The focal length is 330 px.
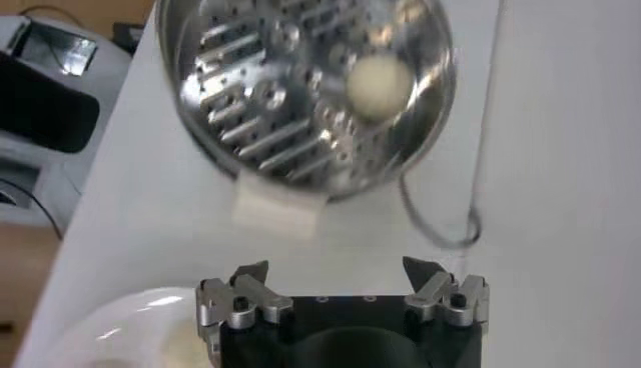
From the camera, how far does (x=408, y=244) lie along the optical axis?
0.544 meters

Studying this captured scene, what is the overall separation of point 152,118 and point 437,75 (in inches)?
15.49

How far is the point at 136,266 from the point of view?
44.6 centimetres

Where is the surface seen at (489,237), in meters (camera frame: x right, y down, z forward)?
(0.293, 0.083, 0.579)

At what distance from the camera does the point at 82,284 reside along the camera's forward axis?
42.8 centimetres

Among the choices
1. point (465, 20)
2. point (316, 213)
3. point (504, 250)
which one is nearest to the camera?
point (316, 213)

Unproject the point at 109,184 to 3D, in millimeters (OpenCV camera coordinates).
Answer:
(-296, -8, 454)

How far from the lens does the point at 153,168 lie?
18.50 inches

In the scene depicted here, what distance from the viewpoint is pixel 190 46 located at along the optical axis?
35.2cm

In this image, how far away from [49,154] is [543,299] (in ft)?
3.909

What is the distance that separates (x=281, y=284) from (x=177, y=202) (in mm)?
192

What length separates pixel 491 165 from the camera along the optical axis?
0.600 m

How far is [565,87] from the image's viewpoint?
2.185ft

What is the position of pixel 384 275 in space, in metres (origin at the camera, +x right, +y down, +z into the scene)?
(0.097, 0.136, 0.527)

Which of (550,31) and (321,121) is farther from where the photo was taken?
(550,31)

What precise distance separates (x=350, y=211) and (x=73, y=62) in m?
0.989

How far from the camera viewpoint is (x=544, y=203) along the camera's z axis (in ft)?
2.020

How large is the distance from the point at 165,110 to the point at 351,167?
11.72 inches

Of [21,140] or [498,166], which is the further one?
[21,140]

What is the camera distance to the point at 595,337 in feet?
1.954

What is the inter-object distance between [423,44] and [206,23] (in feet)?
0.806

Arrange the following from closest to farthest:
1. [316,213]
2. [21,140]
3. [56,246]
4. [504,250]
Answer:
1. [316,213]
2. [504,250]
3. [21,140]
4. [56,246]

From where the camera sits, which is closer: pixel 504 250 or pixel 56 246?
pixel 504 250
